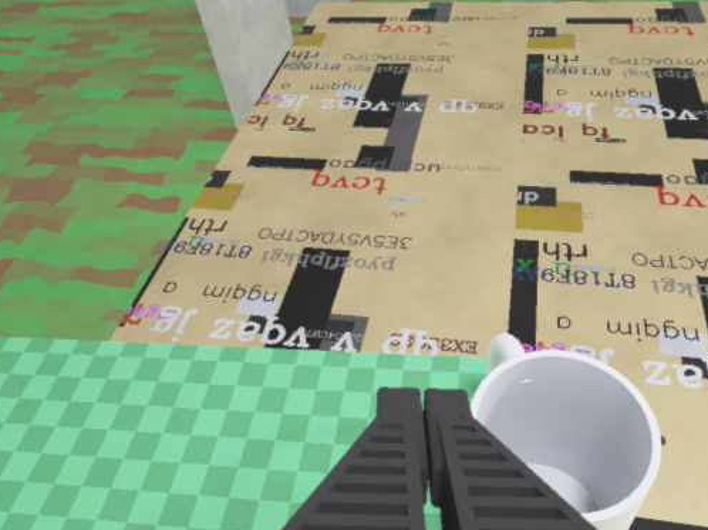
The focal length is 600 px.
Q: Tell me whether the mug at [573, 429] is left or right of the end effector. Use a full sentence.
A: To center on the mug at [573, 429], the arm must translate right.
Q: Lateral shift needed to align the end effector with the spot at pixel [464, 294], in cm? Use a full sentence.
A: To be in line with the spot at pixel [464, 294], the fingertips should slide 4.4 cm right.
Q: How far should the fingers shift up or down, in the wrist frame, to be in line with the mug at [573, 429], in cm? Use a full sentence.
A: The up/down move of the end effector in its own frame that lines it up with the mug at [573, 429] is 8.2 cm down.
